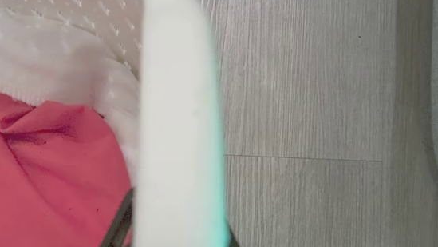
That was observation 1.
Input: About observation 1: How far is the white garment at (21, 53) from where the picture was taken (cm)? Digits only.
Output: 16.4
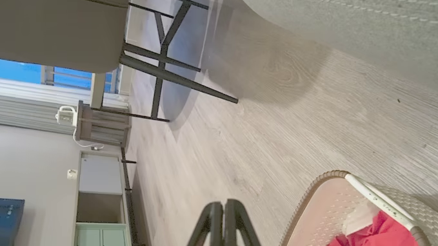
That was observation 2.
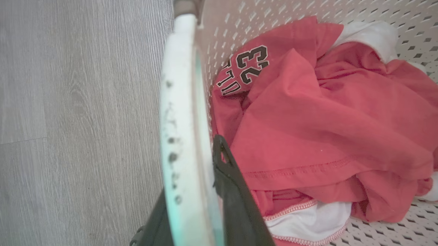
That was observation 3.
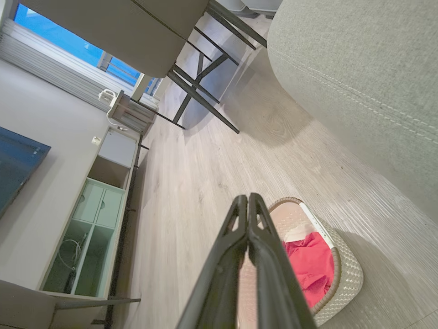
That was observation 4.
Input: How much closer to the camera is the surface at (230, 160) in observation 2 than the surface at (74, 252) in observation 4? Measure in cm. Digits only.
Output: 67.6
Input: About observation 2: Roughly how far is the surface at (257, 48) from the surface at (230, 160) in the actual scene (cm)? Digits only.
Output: 39.0
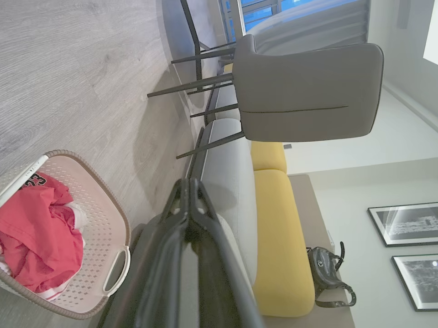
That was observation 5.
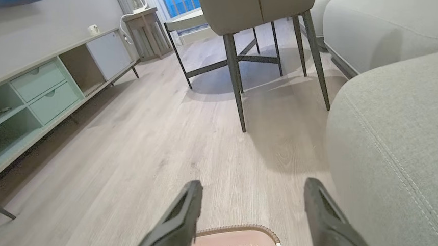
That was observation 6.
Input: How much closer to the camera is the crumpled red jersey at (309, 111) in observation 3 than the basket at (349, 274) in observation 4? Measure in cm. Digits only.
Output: 23.1
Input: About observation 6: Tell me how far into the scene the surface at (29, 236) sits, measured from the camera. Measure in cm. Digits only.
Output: 104.1
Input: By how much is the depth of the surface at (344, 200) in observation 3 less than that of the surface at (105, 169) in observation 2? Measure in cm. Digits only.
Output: 251.7
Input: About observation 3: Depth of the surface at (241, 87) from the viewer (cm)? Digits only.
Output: 17.1
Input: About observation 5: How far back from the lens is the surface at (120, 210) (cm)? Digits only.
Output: 51.6
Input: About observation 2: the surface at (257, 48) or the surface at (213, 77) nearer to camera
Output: surface at (257, 48)
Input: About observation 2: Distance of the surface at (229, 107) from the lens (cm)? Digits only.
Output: 119.9
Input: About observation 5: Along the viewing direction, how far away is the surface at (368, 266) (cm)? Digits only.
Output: 192.3
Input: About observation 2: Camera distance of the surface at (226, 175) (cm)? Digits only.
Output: 113.2
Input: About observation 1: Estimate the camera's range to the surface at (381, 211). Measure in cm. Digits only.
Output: 38.5
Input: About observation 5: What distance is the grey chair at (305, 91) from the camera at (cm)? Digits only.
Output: 91.0
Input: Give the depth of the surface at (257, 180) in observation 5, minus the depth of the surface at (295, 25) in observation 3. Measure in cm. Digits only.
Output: 199.0
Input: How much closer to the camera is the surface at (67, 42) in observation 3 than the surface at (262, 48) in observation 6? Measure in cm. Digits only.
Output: 180.4
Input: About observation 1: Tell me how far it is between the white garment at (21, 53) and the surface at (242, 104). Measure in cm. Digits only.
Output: 25.8
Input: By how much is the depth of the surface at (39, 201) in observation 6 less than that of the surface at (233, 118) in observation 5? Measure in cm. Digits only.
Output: 57.2
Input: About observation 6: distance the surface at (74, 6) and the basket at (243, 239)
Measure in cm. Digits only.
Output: 309.6
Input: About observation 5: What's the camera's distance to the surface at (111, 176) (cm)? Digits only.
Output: 70.3
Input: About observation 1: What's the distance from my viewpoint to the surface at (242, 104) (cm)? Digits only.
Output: 39.7
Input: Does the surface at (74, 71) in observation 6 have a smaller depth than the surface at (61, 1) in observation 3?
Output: no
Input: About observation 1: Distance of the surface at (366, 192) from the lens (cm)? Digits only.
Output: 38.7
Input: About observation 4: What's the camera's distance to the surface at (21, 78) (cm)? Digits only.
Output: 319.0
